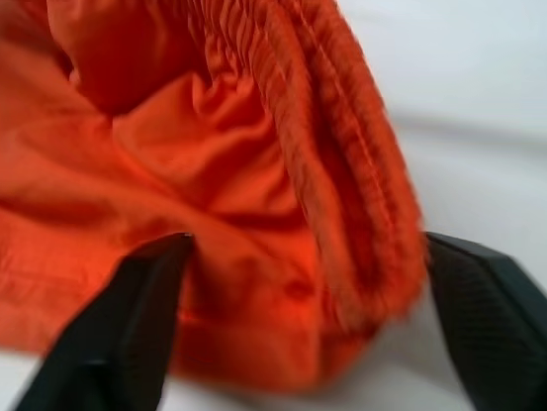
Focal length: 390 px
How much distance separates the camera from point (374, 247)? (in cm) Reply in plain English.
The range from the camera to point (374, 247) is 7.2 centimetres.
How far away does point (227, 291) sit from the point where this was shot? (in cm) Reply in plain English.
The distance from the camera to point (227, 291) is 9.6 centimetres.
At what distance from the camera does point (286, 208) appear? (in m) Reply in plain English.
Point (286, 208) has a depth from the camera of 0.098 metres.
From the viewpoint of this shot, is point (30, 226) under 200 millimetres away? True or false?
True
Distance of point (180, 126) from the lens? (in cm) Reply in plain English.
The estimated depth of point (180, 126) from the camera is 11.9 centimetres.
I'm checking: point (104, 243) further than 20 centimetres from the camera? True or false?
False
